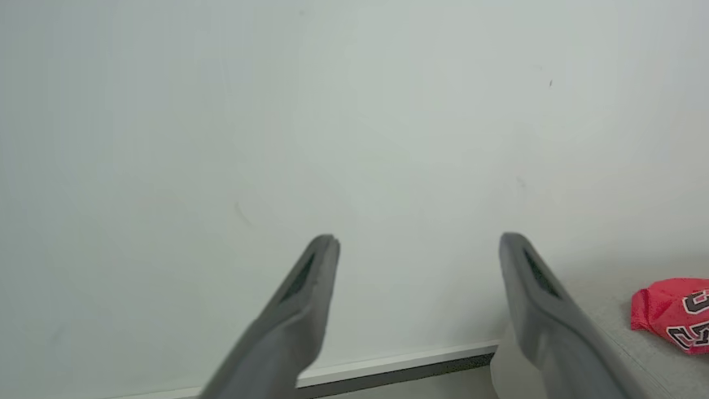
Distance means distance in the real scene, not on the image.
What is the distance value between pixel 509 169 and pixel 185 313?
0.52 m

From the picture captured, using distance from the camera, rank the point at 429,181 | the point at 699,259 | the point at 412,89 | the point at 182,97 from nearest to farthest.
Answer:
the point at 182,97 → the point at 412,89 → the point at 429,181 → the point at 699,259

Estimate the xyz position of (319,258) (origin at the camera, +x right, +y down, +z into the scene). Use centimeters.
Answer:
(-0.8, 1.5, 10.0)

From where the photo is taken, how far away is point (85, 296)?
0.51m

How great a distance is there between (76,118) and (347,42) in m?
0.28

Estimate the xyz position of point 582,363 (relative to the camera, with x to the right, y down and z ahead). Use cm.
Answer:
(3.9, 2.8, 6.2)

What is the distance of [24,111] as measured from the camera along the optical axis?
0.41m

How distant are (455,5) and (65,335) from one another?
2.052 feet

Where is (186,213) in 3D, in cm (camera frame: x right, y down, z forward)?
(-19.6, 1.7, 49.8)

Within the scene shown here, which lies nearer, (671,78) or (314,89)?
(314,89)

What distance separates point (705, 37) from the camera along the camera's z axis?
1.923ft

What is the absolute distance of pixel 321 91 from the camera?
0.47 metres

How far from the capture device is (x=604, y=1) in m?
0.51

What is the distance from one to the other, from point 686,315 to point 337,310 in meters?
0.49

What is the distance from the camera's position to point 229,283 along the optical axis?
55.9 centimetres

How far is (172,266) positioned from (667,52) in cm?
80.1

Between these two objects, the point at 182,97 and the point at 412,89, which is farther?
the point at 412,89

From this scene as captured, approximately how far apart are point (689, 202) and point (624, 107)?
387 mm

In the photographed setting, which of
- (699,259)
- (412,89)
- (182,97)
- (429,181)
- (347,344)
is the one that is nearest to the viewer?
(182,97)

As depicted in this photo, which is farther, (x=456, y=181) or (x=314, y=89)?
(x=456, y=181)

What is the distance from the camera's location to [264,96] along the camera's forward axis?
0.46 m

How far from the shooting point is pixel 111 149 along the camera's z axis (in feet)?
1.45

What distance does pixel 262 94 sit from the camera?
1.501ft
